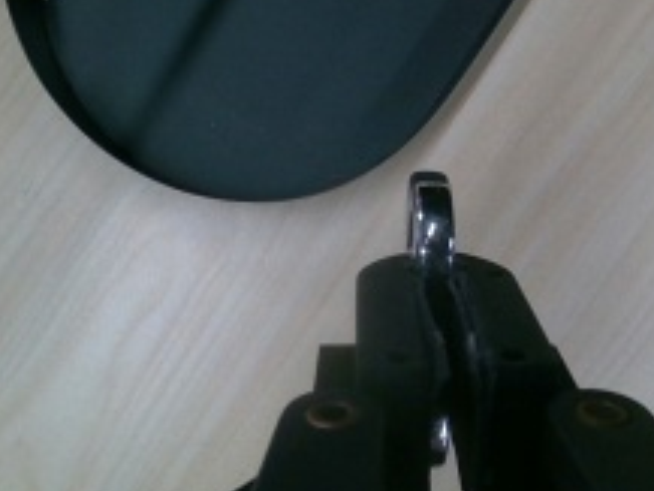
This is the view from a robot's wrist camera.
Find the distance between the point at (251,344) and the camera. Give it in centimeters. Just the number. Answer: 24.3
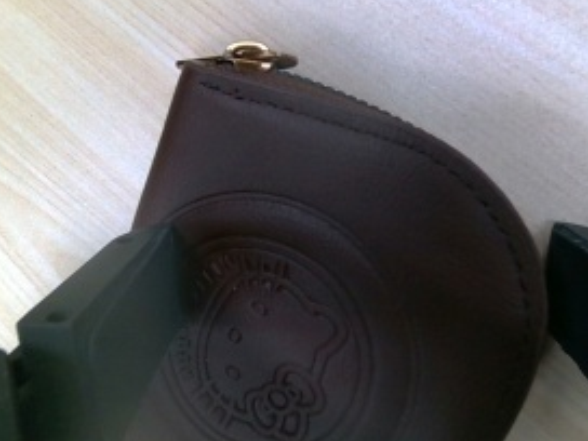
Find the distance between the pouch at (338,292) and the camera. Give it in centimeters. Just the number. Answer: 8.4
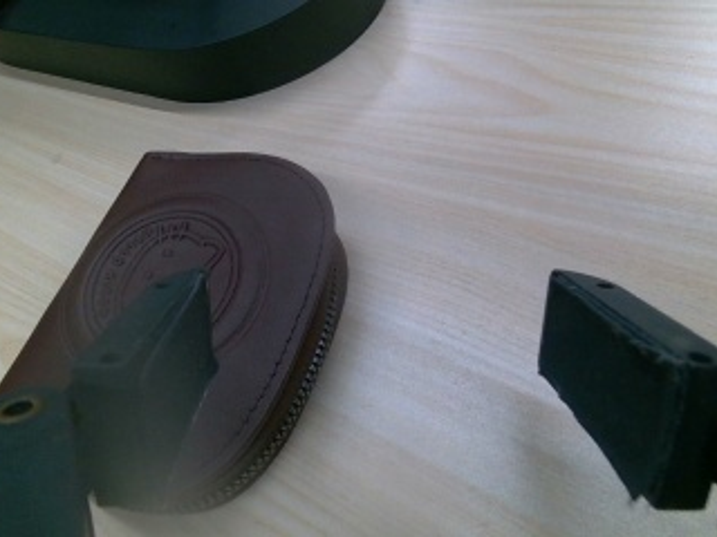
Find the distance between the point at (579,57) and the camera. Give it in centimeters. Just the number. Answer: 19.1
